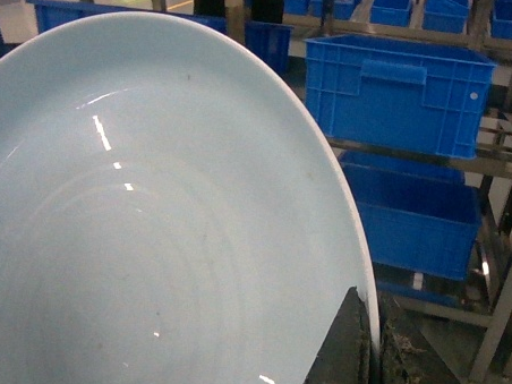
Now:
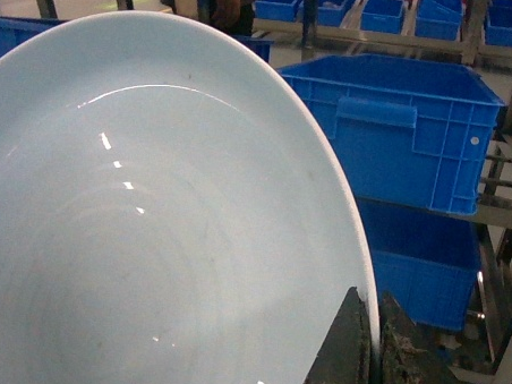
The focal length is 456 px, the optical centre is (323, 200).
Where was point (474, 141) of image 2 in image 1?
[473, 96]
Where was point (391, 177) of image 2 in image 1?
[404, 127]
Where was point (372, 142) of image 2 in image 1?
[389, 97]
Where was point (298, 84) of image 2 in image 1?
[329, 49]
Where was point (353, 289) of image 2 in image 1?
on the gripper
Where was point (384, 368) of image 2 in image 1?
on the gripper
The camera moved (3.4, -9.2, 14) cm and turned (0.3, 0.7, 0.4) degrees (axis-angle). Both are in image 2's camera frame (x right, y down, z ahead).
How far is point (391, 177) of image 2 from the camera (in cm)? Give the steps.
Same point in image 1: (404, 127)
Lens distortion: small
With the camera's turn undone = (404, 127) rotated by (-0.3, -0.7, -0.4) degrees = (398, 129)
Shift in y = 129 - 177 = -48 px
Pixels from centre = 129 - 200 = -71 px
Depth = (focal length * move down - pixels from centre * move ahead) / shift = (456 * (-9.2) - (-71) * 14) / (-48) = (-4195.2 - (-994)) / (-48) = -3201.2 / (-48) = 66.7 cm
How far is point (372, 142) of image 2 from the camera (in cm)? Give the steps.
Same point in image 1: (389, 97)
Lens distortion: small
With the camera's turn undone = (389, 97) rotated by (-0.3, -0.7, -0.4) degrees = (383, 99)
Shift in y = 99 - 142 = -43 px
Pixels from centre = 99 - 200 = -101 px
Depth = (focal length * move down - pixels from centre * move ahead) / shift = (456 * (-9.2) - (-101) * 14) / (-43) = (-4195.2 - (-1414)) / (-43) = -2781.2 / (-43) = 64.7 cm
